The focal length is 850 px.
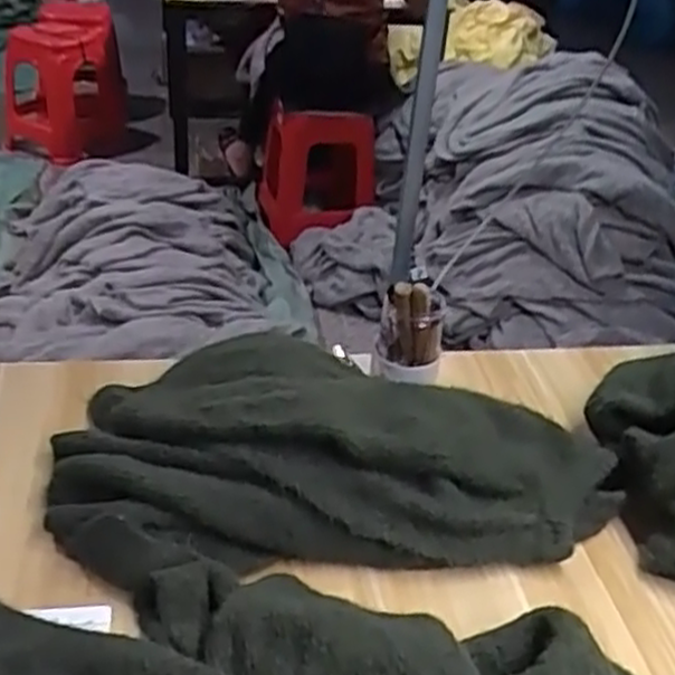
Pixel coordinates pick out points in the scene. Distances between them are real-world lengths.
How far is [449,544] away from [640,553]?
20.1 cm

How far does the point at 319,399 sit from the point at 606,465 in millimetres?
305

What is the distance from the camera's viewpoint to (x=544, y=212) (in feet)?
6.890

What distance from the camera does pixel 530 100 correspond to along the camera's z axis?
2.374m

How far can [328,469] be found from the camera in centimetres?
77.3

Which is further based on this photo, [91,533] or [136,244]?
[136,244]

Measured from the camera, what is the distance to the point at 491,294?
2.125 meters

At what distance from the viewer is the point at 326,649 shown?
0.622m

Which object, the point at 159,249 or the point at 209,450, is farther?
the point at 159,249

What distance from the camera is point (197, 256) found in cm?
227.6

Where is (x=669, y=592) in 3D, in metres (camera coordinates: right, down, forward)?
(0.312, 0.240, 0.794)

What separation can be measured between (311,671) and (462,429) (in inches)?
11.54

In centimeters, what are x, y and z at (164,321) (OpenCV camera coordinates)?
(-41.5, -3.9, 202.9)

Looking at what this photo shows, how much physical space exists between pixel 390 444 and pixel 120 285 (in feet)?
4.481

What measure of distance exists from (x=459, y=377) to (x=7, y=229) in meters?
1.965

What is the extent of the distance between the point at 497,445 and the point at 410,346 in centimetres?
21.1

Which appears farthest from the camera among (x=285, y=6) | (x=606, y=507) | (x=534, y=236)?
(x=285, y=6)

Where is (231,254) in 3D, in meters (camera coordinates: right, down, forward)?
(-0.307, -0.241, 2.464)

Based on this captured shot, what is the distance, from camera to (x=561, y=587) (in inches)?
31.58

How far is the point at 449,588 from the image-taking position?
78.3cm

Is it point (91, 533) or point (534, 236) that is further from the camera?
point (534, 236)

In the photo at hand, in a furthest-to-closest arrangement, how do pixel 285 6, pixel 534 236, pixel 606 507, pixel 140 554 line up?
pixel 285 6, pixel 534 236, pixel 606 507, pixel 140 554

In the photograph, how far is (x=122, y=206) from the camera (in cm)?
225.7
